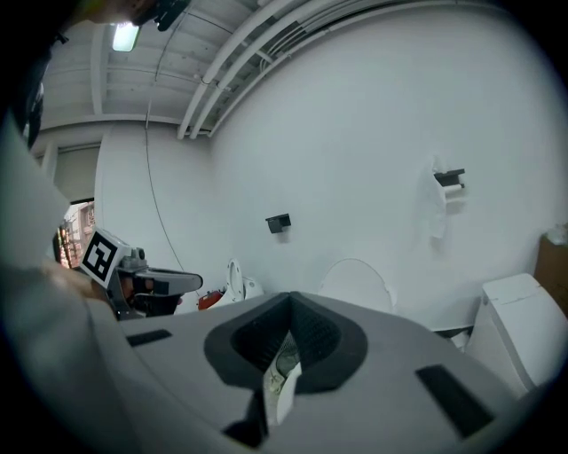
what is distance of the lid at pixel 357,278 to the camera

The camera is 0.53 m from the lid at pixel 357,278.

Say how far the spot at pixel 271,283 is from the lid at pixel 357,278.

Best guess: 1.07 m.

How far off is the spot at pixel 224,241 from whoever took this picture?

I'd say 1.80 m.

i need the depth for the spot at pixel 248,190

Close to 1.35 m.

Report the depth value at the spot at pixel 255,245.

About 1.44 m from the camera.

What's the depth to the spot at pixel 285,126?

The camera is 0.96 m from the spot at pixel 285,126.

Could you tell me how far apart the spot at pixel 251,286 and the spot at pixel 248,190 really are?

approx 0.95 m

